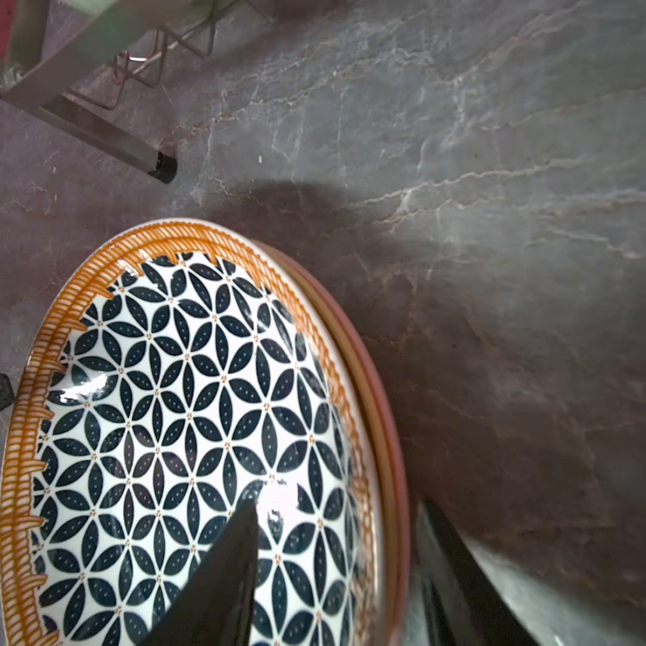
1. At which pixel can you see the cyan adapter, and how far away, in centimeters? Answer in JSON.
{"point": null, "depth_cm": null}
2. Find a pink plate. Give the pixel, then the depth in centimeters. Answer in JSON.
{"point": [398, 464], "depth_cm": 10.5}
